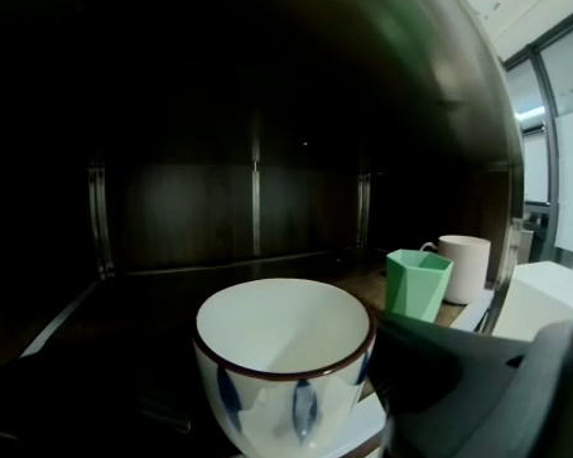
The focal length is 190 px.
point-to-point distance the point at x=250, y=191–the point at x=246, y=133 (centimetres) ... 14
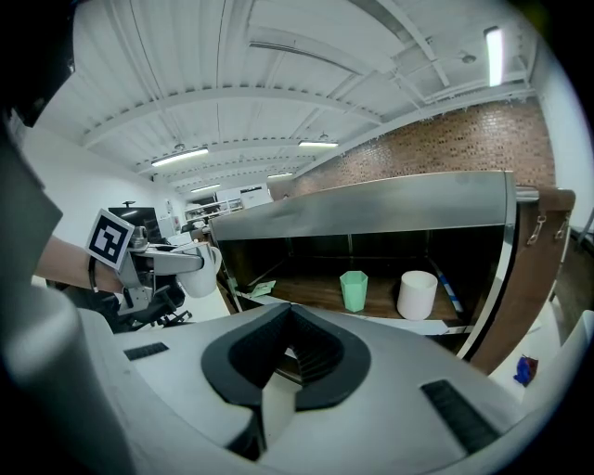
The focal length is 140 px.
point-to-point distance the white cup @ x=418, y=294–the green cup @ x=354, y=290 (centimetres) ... 14
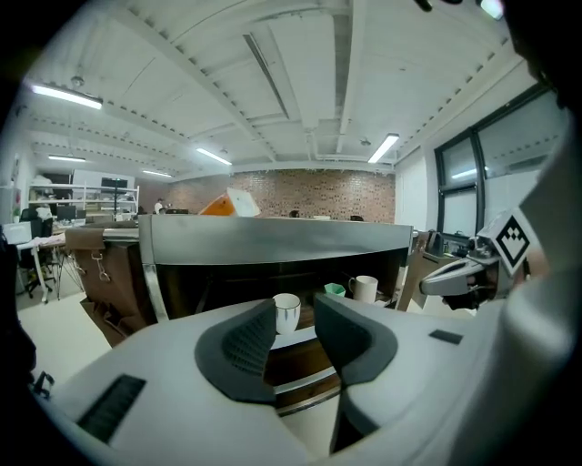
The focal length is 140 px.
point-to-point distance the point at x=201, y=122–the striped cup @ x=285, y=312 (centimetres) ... 340
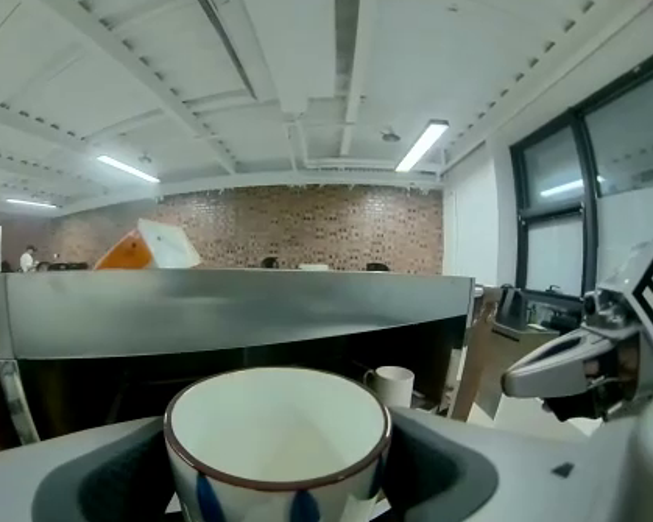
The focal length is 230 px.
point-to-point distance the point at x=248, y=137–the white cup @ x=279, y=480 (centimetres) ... 366
